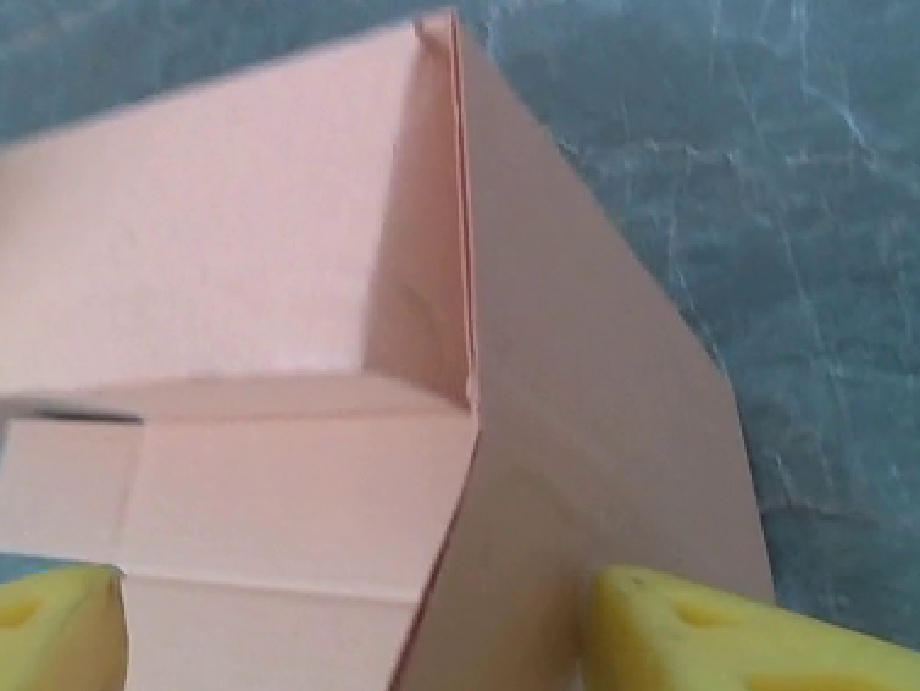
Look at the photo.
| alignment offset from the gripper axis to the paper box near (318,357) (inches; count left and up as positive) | (0.1, 1.0) |
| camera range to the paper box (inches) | 3.5 |
